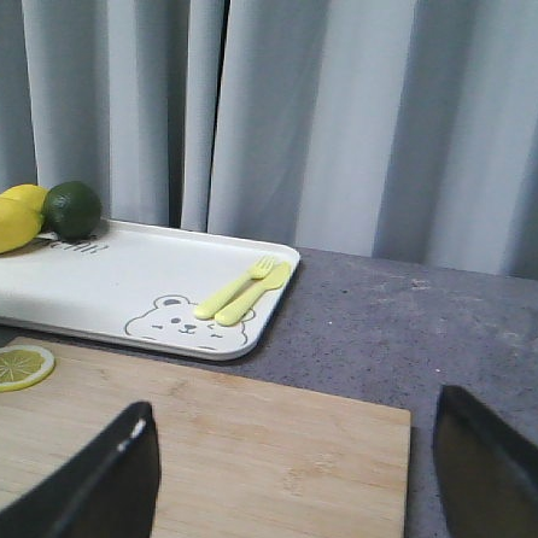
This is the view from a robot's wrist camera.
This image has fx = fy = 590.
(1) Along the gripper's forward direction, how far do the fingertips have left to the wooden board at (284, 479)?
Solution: 20.2 cm
